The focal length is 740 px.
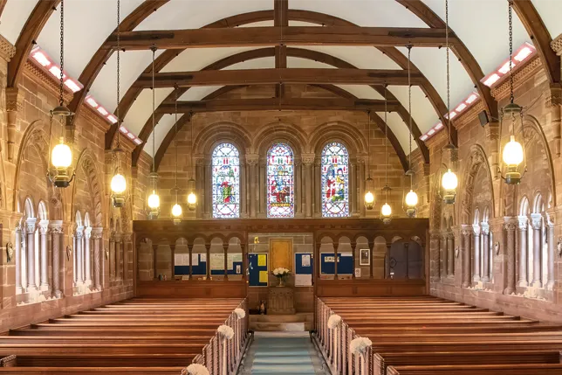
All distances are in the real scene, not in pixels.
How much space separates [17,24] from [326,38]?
538cm

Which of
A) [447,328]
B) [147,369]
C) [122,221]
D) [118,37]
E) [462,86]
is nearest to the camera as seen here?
[147,369]

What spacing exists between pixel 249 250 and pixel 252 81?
26.0 feet

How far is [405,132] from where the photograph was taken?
73.0 feet

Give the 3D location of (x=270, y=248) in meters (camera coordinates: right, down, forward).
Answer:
(-0.34, 1.92, 23.41)

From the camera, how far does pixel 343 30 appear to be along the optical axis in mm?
13578

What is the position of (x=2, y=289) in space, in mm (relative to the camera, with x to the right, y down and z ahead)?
(-4120, 1509, 10992)

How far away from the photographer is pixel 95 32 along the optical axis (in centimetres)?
1359

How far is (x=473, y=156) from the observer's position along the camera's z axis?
1617 cm

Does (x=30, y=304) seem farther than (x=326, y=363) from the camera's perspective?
No

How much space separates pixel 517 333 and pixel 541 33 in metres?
4.43

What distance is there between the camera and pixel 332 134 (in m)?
23.9

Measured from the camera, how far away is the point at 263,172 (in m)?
23.8

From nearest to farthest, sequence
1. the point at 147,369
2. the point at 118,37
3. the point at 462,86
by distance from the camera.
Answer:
the point at 147,369 → the point at 118,37 → the point at 462,86

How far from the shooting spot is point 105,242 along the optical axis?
17406 millimetres

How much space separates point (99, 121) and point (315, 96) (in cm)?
908

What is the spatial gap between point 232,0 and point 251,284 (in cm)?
1014

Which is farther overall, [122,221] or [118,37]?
[122,221]

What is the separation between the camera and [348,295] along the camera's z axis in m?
20.2

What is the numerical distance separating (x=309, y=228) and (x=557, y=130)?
9859 mm

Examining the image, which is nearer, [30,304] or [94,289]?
[30,304]

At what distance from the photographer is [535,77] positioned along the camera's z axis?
1233 cm

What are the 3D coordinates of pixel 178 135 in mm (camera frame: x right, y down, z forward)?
(-3282, -1676, 23812)
